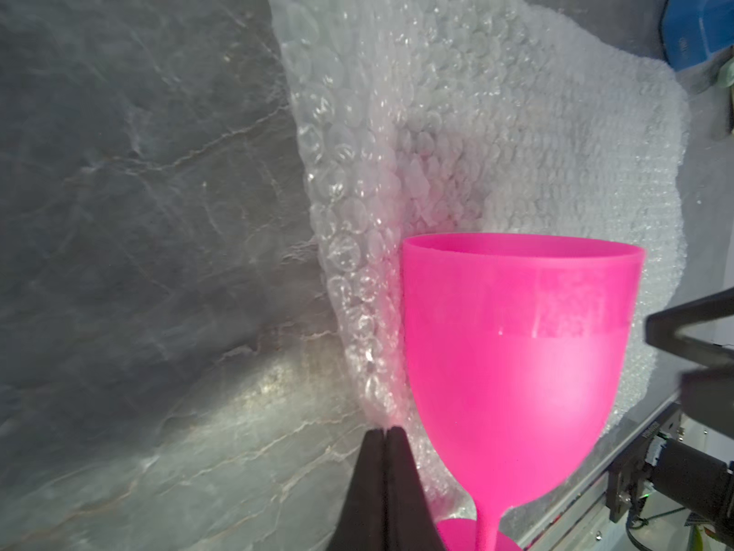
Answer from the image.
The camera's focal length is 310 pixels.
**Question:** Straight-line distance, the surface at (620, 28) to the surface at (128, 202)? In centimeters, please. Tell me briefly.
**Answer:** The 3D distance between the surface at (620, 28) and the surface at (128, 202) comes to 31.8 centimeters.

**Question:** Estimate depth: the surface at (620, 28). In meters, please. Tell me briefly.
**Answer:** Relative to the camera, the surface at (620, 28) sits at a depth of 0.214 meters.

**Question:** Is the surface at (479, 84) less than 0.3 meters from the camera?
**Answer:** yes

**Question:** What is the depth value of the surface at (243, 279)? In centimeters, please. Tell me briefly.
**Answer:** Measured from the camera, the surface at (243, 279) is 11.5 centimeters away.

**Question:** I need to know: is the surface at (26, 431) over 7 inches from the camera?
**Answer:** no

